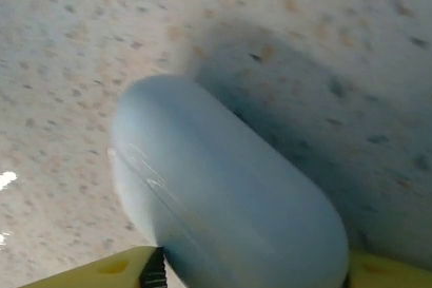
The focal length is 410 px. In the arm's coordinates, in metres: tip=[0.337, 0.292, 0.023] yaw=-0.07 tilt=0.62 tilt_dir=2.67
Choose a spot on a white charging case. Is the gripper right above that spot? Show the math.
White charging case: at (223, 215)
Going straight down, the gripper lands at: (242, 267)
Gap right in the image ~ 0.006 m (measured in the arm's xy plane; from this camera angle, the point appears left of the landing spot)
Gap up in the image ~ 0.019 m
Image right, in the arm's axes = (cos(yaw), sin(yaw)) = (cos(-0.07), sin(-0.07)) = (0.998, -0.070)
Image up, in the arm's axes = (-sin(yaw), cos(yaw)) = (0.070, 0.998)
Move = gap right * image right + gap up * image up = 0.006 * (0.998, -0.070) + 0.019 * (0.070, 0.998) = (0.007, 0.019) m
Target = tip + move = (0.337, 0.292) + (0.007, 0.019) = (0.344, 0.311) m
Length of the move = sqrt(0.007**2 + 0.019**2) = 0.02025 m
Lined up (within 0.02 m)? 0.02025 >= 0.02, so no
